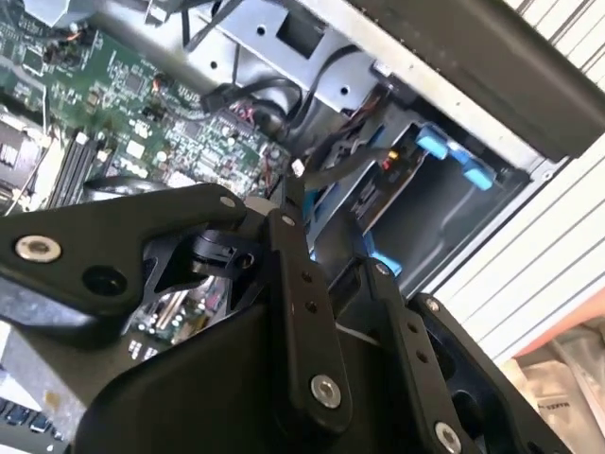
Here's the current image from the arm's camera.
**Question:** So which is further, the spot at pixel (439, 240) or the spot at pixel (101, 131)?
**Answer:** the spot at pixel (101, 131)

**Question:** how far is the spot at pixel (439, 240) from the spot at pixel (105, 102) in real life
A rough figure will do.
**Answer:** about 29 cm

**Question:** Depth check: which is nearer the camera, the spot at pixel (105, 102) or the spot at pixel (332, 281)?
**Answer:** the spot at pixel (332, 281)

**Question:** Pick the nearer of the spot at pixel (399, 164) and the spot at pixel (110, 135).
**Answer:** the spot at pixel (399, 164)

**Question:** Taking depth into account, what's the distance between the spot at pixel (60, 216) and the spot at pixel (110, 135)? A rough figure will do.
**Answer:** about 29 cm

**Question:** Find the distance between the spot at pixel (60, 216) and the camera. A rough figure will do.
**Answer:** about 7 cm

